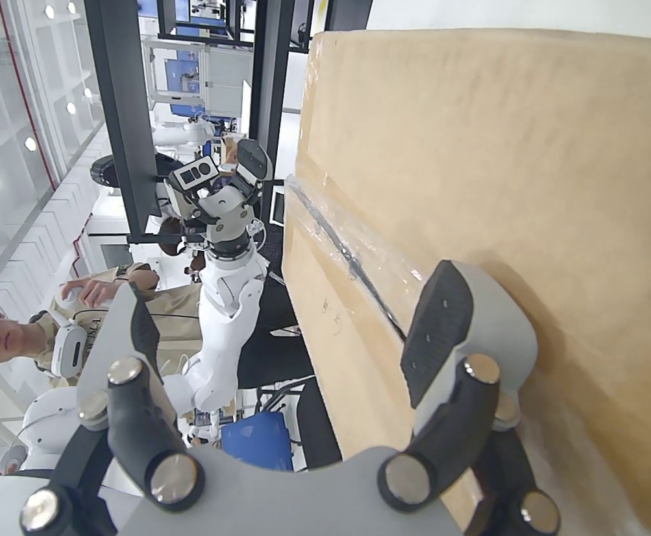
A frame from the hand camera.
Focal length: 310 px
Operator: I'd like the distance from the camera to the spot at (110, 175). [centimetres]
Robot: Roughly 139.0 cm from the viewpoint.
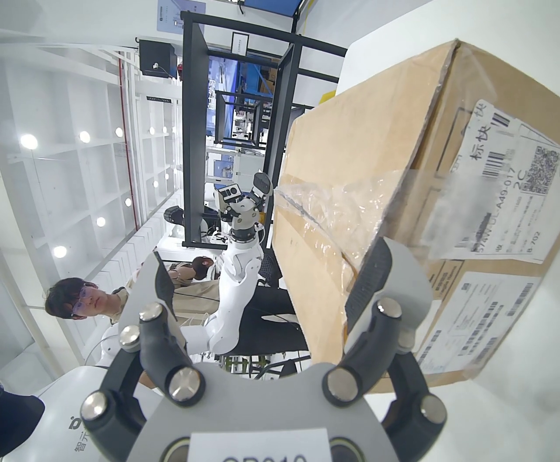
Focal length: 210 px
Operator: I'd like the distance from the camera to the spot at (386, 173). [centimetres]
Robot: Roughly 11.3 cm from the viewpoint.
